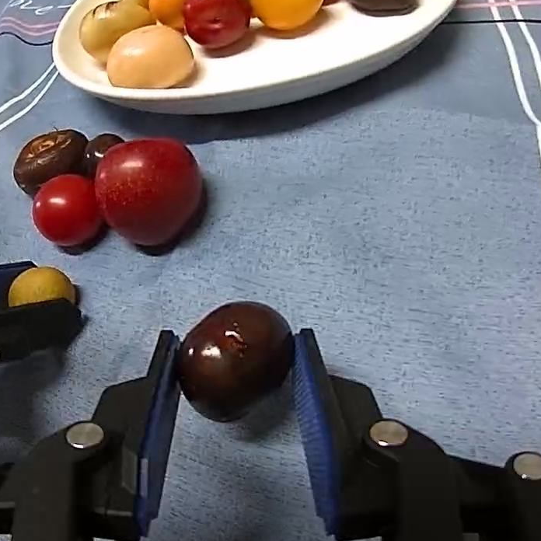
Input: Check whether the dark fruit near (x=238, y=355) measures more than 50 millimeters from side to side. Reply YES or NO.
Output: NO
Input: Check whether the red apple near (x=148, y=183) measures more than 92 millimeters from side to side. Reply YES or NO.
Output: NO
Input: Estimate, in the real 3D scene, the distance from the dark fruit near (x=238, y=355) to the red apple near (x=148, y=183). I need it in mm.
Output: 85 millimeters
